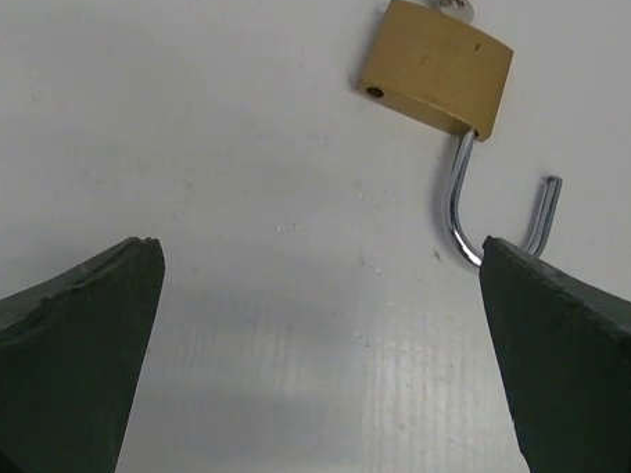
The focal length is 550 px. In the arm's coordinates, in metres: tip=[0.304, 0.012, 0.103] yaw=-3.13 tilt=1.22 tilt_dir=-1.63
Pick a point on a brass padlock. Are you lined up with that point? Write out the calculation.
Brass padlock: at (433, 68)
Going straight down, the gripper lands at: (282, 292)
Offset right in the picture ≈ 0.065 m
Offset up in the picture ≈ 0.103 m
Picture right, in the arm's axes = (cos(yaw), sin(yaw)) = (cos(-3.13), sin(-3.13)) = (-1.000, -0.012)
Picture up, in the arm's axes = (-sin(yaw), cos(yaw)) = (0.012, -1.000)
Move = offset right · picture right + offset up · picture up = 0.065 · (-1.000, -0.012) + 0.103 · (0.012, -1.000) = (-0.064, -0.104) m
Goal = tip + move = (0.304, 0.012) + (-0.064, -0.104) = (0.240, -0.092) m
Distance to move = √((-0.064)² + (-0.104)²) = 0.122 m
Lined up (within 0.02 m)? 0.122 ≥ 0.02, so no
